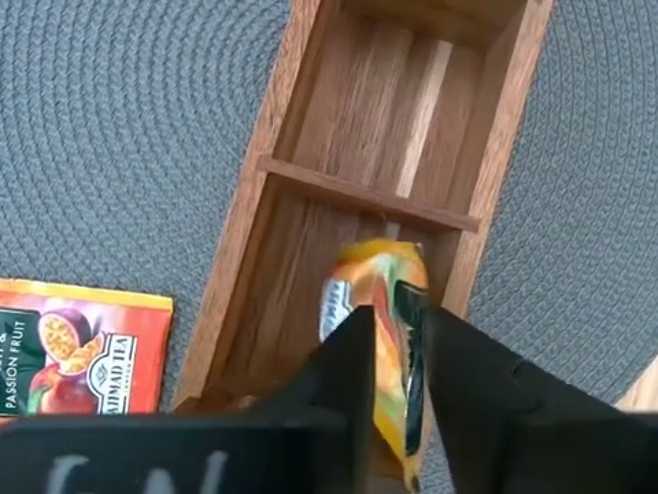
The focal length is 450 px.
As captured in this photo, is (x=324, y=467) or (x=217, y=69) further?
(x=217, y=69)

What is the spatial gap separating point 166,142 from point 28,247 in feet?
0.230

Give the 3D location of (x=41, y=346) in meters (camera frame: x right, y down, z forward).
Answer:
(-0.113, 0.039, 0.182)

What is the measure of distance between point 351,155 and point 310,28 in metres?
0.053

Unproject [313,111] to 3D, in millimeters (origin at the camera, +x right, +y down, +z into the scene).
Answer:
(-6, -53, 177)

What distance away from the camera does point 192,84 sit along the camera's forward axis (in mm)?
190

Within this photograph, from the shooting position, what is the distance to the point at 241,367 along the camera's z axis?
6.95 inches

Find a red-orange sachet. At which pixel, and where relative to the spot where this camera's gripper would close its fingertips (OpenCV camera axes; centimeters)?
(63, 349), offset (-12.3, 2.0, 7.3)

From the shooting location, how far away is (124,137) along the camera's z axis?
0.620ft

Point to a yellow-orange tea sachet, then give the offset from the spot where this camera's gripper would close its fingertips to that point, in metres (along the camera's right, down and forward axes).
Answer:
(379, 294), offset (-0.004, -0.007, 0.014)

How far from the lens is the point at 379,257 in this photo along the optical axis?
0.430 ft

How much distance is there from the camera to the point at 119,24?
190 millimetres

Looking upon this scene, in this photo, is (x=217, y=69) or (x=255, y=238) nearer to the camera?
(x=255, y=238)

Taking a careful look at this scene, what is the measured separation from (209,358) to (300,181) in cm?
6.0

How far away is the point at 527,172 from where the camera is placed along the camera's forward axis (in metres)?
0.184

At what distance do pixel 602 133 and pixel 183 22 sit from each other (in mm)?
185

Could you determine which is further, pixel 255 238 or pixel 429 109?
pixel 429 109

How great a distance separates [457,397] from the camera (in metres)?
0.077

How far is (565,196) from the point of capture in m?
0.184
